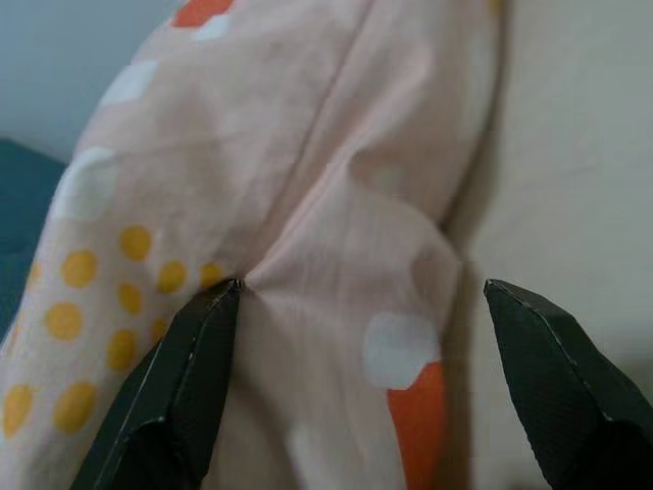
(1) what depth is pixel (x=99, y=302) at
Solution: Its depth is about 9 cm.
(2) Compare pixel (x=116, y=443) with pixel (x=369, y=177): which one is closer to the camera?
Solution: Pixel (x=116, y=443) is nearer the lens.
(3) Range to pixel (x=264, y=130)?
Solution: I'd estimate 11 cm.
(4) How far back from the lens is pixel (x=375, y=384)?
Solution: 11 cm.
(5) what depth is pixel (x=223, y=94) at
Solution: Its depth is about 12 cm.
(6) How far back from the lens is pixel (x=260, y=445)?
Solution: It's roughly 10 cm from the lens.
